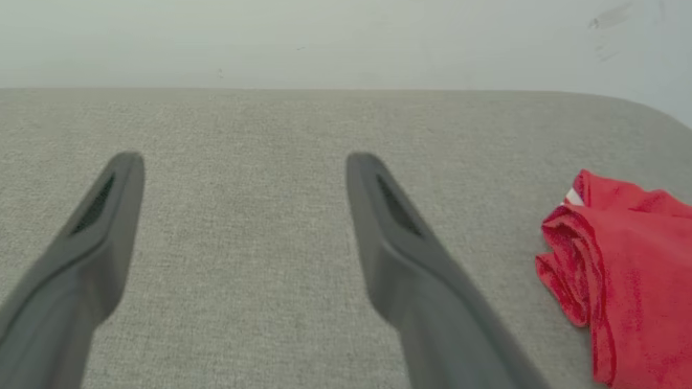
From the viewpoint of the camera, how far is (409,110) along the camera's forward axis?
481 mm

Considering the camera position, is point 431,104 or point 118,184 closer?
point 118,184

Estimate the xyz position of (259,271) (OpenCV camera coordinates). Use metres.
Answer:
(-0.052, 0.046, 0.307)

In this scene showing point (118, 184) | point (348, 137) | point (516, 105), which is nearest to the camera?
point (118, 184)

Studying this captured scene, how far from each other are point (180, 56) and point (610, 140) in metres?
0.492

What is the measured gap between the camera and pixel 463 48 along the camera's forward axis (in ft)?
2.204

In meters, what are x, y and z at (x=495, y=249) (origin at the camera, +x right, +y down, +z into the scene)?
(0.089, 0.032, 0.343)

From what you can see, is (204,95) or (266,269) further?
(204,95)

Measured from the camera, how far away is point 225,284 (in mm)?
296

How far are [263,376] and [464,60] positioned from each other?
1.744 feet

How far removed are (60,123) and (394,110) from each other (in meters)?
0.305

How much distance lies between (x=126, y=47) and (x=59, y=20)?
96 mm

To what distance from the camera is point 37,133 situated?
0.408m

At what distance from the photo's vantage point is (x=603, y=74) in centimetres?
70.6

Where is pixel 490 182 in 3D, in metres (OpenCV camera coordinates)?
(0.101, -0.010, 0.396)

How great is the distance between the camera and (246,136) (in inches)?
16.73

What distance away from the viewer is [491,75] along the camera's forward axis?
0.696 meters

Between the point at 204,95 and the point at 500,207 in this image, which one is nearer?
the point at 500,207

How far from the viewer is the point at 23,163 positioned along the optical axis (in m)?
0.369

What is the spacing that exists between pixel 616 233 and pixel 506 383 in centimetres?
26.3

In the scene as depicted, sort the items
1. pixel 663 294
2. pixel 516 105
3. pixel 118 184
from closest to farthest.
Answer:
pixel 118 184
pixel 663 294
pixel 516 105

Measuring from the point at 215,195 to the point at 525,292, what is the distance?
0.201 metres

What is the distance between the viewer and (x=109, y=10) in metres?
0.605
